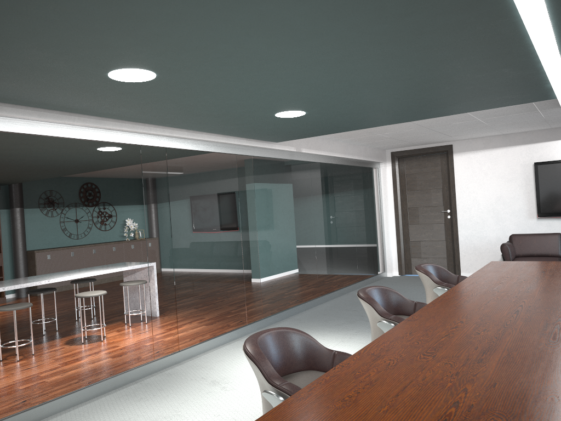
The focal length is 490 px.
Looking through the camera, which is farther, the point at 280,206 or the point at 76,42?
the point at 280,206

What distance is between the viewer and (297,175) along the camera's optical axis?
609 cm

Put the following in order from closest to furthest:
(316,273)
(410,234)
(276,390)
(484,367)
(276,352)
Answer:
(484,367)
(276,390)
(276,352)
(316,273)
(410,234)

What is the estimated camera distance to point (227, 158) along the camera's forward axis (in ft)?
16.3

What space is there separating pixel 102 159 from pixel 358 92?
12.6 ft

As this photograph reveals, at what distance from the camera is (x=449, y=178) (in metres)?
7.88

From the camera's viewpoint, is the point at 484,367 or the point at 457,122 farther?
the point at 457,122

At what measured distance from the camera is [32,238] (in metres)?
9.19

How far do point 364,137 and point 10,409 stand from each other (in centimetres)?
508

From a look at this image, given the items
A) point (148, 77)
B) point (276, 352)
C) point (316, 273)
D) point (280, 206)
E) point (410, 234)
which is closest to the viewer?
point (276, 352)

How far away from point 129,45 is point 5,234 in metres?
8.01

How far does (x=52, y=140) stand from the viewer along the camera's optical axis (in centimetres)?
442

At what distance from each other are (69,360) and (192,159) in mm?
2189

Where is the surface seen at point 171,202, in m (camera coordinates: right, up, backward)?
(-0.96, 0.07, -4.27)

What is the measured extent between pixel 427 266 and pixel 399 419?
9.10 feet

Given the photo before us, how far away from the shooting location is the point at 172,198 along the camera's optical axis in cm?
429

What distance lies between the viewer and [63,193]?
9.77m

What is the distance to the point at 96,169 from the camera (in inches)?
277

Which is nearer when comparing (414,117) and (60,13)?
(60,13)

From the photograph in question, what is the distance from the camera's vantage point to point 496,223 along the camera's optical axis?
7524mm

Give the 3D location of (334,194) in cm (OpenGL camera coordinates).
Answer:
(77, 22, -691)

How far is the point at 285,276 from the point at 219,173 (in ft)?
5.25

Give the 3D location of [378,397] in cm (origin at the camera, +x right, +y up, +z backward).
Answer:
(28, -54, -140)
